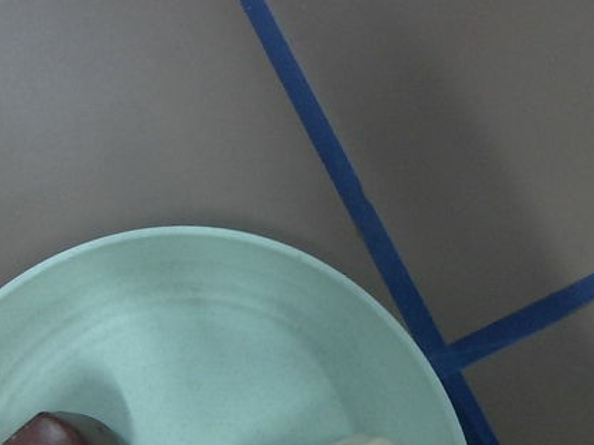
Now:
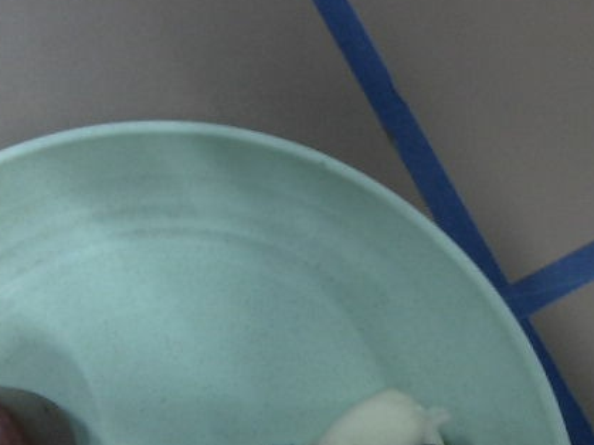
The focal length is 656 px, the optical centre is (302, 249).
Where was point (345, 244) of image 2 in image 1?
[318, 314]
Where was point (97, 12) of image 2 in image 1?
[144, 135]
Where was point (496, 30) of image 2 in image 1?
[445, 147]
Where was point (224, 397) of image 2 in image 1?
[228, 425]
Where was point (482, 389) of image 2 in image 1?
[415, 425]
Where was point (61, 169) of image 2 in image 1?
[116, 258]
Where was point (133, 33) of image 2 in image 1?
[171, 151]
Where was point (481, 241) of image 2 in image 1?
[426, 311]
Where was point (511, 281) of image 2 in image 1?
[447, 343]
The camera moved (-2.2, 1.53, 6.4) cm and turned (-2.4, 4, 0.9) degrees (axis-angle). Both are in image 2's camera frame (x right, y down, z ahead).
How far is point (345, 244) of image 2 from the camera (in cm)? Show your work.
Match in image 1: (318, 314)
Lens distortion: small
With the camera's turn undone = (318, 314) rotated by (2.4, -4, -0.9) degrees = (273, 286)
Disparity in x = 273 - 345 = -72 px
Pixels from centre = 273 - 302 = -29 px
Depth = (focal length × move right - pixels from centre × move ahead) / disparity = (656 × (-2.2) - (-29) × 6.4) / (-72) = (-1443.2 - (-185.6)) / (-72) = -1257.6 / (-72) = 17.5 cm
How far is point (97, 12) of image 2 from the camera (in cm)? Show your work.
Match in image 1: (144, 135)
Lens distortion: small
With the camera's turn undone = (144, 135) rotated by (2.4, -4, -0.9) degrees = (91, 107)
Disparity in y = 107 - 12 = 95 px
Pixels from centre = 107 - 249 = -142 px
Depth = (focal length × move down - pixels from centre × move ahead) / disparity = (656 × 1.53 - (-142) × 6.4) / 95 = (1003.68 - (-908.8)) / 95 = 1912.48 / 95 = 20.1 cm
